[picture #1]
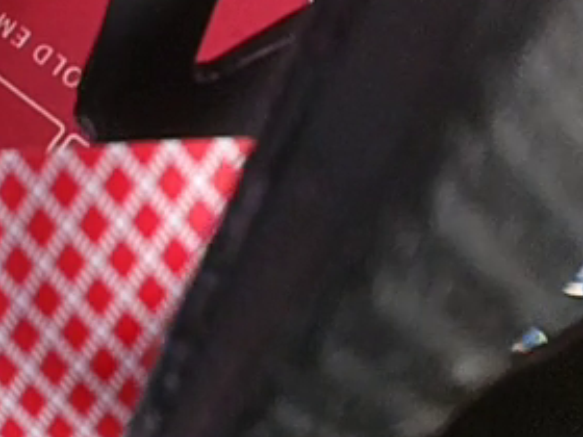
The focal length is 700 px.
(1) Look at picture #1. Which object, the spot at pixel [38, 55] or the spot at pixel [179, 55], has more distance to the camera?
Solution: The spot at pixel [38, 55].
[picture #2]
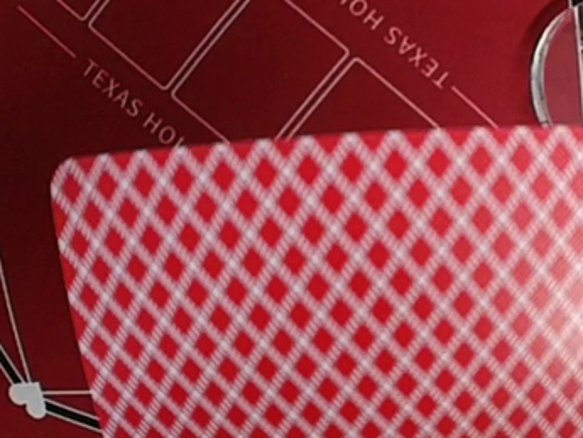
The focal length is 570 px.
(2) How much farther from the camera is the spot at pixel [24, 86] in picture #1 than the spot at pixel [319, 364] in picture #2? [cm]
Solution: 12.6 centimeters.
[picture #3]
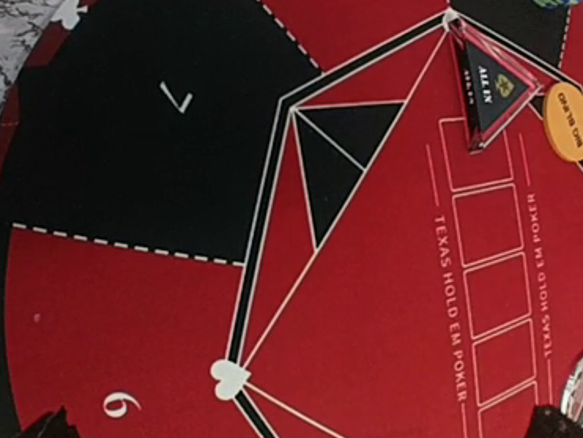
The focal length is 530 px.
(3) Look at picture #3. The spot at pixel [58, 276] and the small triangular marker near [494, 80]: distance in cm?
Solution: 22.4 centimeters.
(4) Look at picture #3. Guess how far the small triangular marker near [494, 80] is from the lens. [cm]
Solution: 25.6 centimeters.
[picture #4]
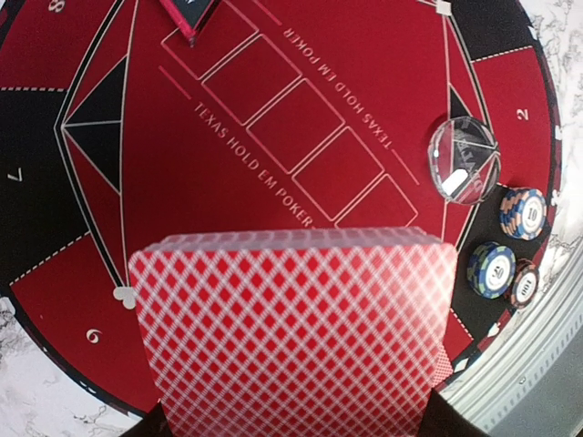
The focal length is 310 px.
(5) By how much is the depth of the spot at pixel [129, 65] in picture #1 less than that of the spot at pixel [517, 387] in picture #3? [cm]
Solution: 18.4 centimeters.
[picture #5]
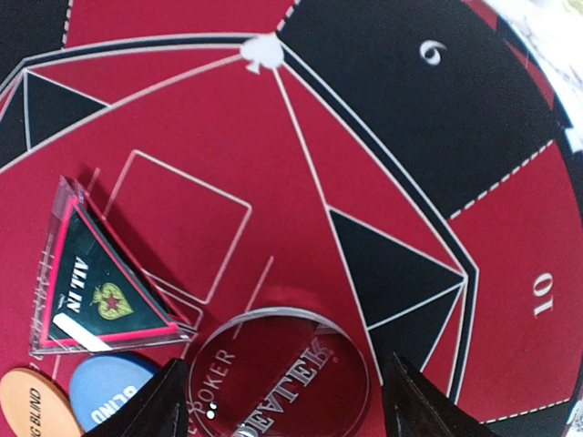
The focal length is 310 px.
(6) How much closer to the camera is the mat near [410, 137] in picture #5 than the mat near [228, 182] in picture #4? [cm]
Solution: 6.4 centimeters.
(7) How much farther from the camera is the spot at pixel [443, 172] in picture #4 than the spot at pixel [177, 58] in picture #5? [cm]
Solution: 8.2 centimeters.
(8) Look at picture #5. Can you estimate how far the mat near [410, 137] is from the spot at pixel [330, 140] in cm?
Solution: 2.9 centimeters.
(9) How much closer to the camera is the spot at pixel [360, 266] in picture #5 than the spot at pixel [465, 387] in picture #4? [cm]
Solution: 13.6 centimeters.
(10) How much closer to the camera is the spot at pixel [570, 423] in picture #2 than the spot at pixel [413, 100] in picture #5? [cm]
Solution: 5.0 centimeters.
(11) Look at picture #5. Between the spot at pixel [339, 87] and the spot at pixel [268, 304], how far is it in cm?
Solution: 7.7 centimeters.
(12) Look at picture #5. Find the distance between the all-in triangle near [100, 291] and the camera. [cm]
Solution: 9.1 centimeters.
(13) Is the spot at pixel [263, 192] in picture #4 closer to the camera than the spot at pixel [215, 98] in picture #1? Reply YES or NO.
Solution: NO.
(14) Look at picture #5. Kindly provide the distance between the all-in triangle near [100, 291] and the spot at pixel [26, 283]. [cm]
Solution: 4.0 centimeters.
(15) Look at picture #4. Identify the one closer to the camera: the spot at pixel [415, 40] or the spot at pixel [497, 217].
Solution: The spot at pixel [415, 40].
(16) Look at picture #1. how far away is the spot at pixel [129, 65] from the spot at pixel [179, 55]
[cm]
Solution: 0.6 centimeters.
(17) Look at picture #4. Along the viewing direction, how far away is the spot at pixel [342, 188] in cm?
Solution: 17.7 centimeters.
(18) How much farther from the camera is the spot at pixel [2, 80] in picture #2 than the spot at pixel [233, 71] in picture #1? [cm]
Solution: 9.0 centimeters.
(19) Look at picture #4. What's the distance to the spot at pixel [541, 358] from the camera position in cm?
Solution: 25.7 centimeters.
